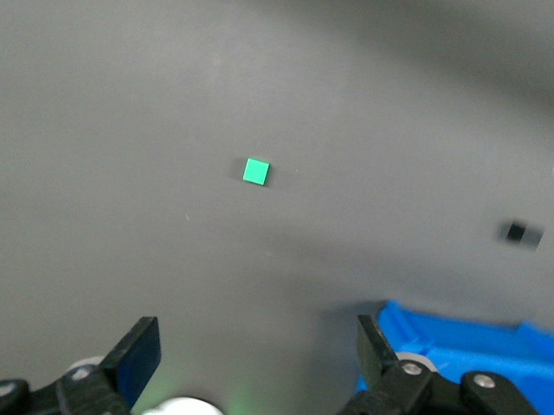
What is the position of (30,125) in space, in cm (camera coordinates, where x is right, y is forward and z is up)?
(-42.2, 56.4, 14.5)

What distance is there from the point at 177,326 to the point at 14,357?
0.335m

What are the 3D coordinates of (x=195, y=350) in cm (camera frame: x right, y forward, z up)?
(-16.7, 66.1, -27.6)

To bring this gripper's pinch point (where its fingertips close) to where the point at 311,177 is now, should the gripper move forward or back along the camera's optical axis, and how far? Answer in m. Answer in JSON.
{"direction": "forward", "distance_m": 0.423}

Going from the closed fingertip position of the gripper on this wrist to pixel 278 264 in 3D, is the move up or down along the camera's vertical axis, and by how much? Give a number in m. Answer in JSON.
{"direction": "down", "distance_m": 0.036}

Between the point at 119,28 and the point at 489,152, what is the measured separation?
2.134 ft

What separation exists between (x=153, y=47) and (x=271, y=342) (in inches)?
22.43

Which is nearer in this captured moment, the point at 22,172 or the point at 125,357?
the point at 125,357

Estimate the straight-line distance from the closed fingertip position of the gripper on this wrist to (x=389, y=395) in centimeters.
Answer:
8.4

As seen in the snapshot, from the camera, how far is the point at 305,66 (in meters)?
0.547

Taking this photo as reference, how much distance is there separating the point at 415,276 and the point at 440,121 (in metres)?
0.283

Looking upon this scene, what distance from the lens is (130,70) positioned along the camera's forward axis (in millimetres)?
545

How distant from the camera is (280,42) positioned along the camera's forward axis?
53.8 cm

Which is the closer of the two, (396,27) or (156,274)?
(396,27)

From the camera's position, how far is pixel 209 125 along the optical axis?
0.567 meters

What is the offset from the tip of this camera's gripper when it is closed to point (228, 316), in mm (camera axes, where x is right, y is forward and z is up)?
(-89, 481, -141)

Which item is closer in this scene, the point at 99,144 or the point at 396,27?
the point at 396,27

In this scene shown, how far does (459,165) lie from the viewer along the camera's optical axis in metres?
0.583

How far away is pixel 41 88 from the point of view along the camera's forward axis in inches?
21.66

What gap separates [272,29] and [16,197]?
1.739 feet

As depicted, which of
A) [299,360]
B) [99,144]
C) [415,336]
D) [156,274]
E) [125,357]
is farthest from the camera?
[299,360]

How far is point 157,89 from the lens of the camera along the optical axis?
0.552 meters

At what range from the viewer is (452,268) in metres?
0.626

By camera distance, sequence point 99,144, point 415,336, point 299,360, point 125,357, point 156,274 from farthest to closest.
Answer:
point 299,360, point 156,274, point 99,144, point 415,336, point 125,357

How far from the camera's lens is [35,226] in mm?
602

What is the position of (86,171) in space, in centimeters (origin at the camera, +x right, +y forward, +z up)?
(-33.8, 58.1, 6.9)

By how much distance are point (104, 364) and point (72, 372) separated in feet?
0.035
